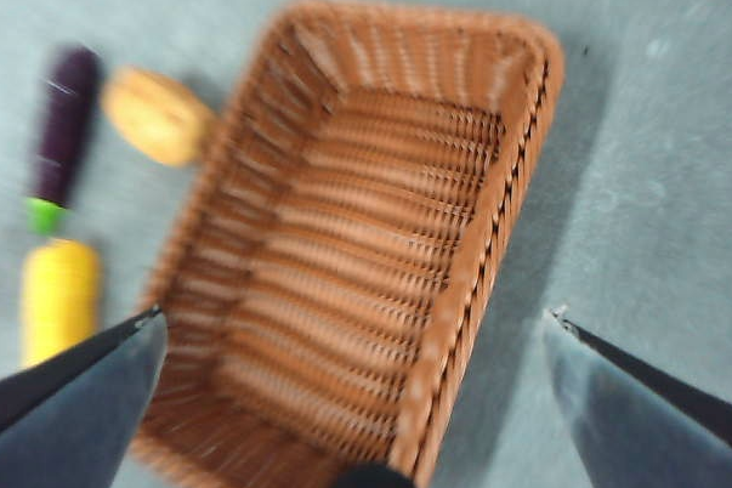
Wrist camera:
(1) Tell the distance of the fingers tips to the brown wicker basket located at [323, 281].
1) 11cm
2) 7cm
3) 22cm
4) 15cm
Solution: 3
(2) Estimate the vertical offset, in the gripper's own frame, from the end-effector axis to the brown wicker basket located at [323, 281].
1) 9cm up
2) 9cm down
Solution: 2
